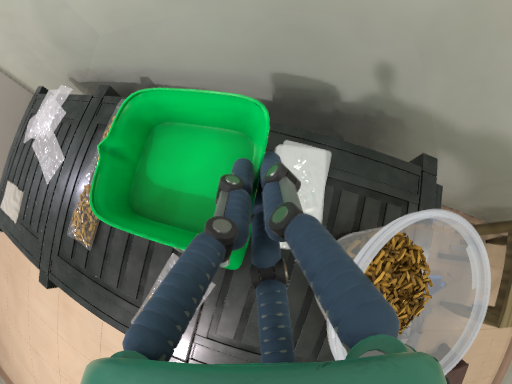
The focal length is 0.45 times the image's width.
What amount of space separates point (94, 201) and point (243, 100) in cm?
15.0

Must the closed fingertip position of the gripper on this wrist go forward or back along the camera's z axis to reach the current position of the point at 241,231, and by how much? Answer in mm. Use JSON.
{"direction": "back", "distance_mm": 63}

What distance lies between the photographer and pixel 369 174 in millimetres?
362

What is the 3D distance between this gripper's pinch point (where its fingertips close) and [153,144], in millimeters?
124

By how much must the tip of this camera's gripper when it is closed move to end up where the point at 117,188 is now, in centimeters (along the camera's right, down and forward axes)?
(-13.0, 0.7, 2.1)

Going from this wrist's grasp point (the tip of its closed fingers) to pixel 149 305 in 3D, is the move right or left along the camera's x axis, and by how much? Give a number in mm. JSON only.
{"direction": "left", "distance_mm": 35}

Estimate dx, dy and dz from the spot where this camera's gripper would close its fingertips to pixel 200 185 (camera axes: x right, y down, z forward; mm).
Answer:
(-52, 4, 39)

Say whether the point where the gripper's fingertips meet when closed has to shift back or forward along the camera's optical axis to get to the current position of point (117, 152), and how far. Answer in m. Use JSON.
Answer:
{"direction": "forward", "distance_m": 0.019}

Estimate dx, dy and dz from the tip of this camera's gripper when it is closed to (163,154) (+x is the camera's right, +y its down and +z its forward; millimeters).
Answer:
(-93, -27, 47)

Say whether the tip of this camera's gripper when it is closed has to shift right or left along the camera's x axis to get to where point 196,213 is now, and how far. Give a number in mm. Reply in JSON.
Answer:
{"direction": "left", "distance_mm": 55}

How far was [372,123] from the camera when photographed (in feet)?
1.663

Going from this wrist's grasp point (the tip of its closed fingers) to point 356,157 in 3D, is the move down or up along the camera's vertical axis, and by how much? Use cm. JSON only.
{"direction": "up", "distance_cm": 4.9}

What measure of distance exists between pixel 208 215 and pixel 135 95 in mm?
130

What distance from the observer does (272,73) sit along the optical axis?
452 millimetres

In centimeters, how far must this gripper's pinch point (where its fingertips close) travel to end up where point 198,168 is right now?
7.0

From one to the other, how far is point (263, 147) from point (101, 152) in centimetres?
14.1

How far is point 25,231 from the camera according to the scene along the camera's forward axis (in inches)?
15.48

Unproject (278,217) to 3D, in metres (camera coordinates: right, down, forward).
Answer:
(0.009, 0.011, 0.095)

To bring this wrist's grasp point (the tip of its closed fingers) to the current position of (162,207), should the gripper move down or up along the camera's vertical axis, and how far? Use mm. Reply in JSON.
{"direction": "down", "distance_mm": 25}

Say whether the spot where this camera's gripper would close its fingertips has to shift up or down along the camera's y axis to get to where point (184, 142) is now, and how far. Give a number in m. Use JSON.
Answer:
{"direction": "up", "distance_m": 0.038}
